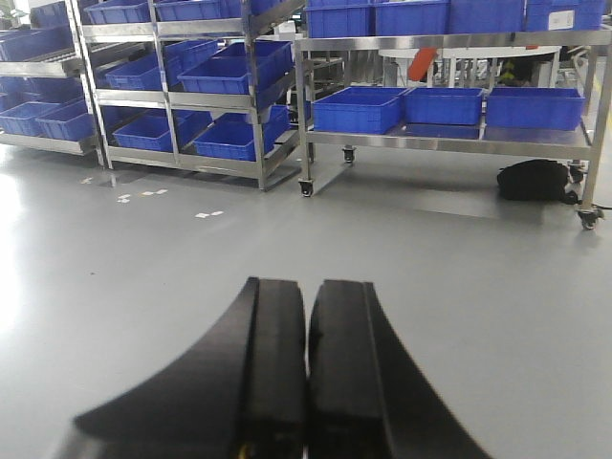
The camera sees the point at (180, 100) at a depth of 2.79 m.
The depth at the point at (348, 181) is 2.85 m.
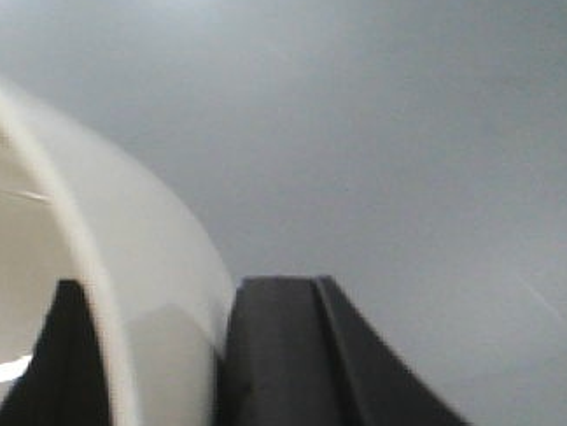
The camera sees the point at (543, 321) at a depth of 1.39 m.
The depth at the point at (49, 223) is 0.16 m.
